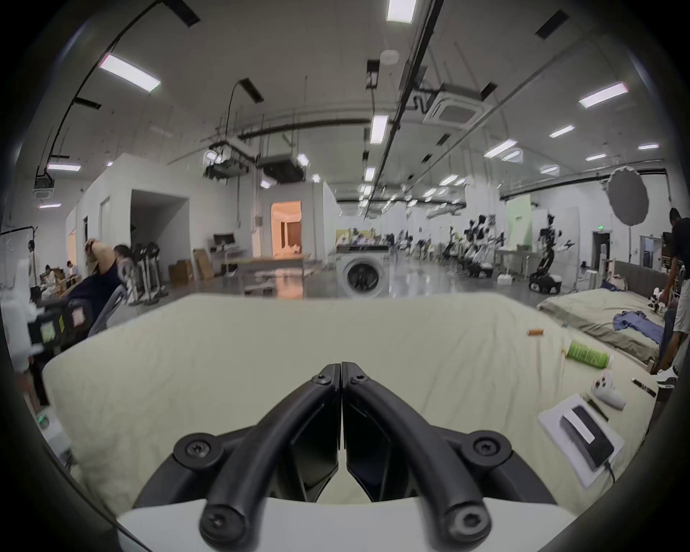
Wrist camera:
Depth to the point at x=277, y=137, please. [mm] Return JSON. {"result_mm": 6485}
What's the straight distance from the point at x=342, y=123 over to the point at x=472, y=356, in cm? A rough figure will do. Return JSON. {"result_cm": 505}
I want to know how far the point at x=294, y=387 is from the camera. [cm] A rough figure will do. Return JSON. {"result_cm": 40}
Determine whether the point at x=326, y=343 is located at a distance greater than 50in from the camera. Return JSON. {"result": false}
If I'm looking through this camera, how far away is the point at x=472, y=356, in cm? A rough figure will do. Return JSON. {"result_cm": 46}
